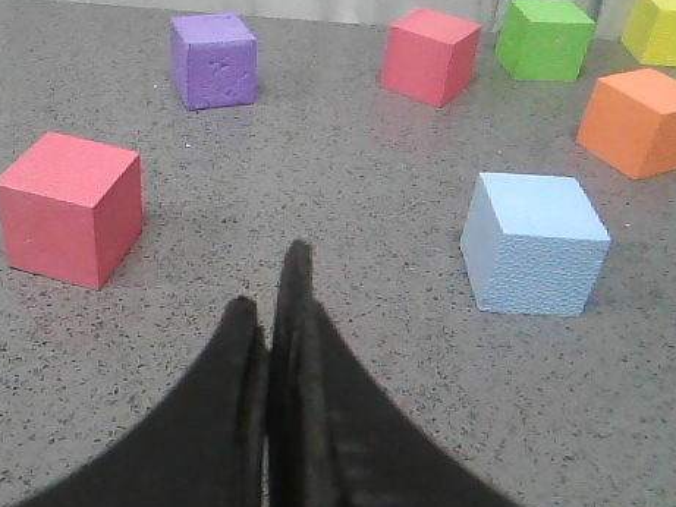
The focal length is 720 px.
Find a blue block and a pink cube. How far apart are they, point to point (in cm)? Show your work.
Blue block: at (534, 241), depth ~ 39.4 cm
Pink cube: at (68, 198), depth ~ 38.9 cm
Difference across the image ~ 25.4 cm
Depth difference = 39.4 - 38.9 = 0.5 cm
Distance = sqrt(difference across the image**2 + depth difference**2) = sqrt(25.4**2 + 0.5**2) = 25.4 cm
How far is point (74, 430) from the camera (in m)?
0.341
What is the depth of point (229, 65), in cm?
58.7
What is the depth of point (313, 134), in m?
0.582
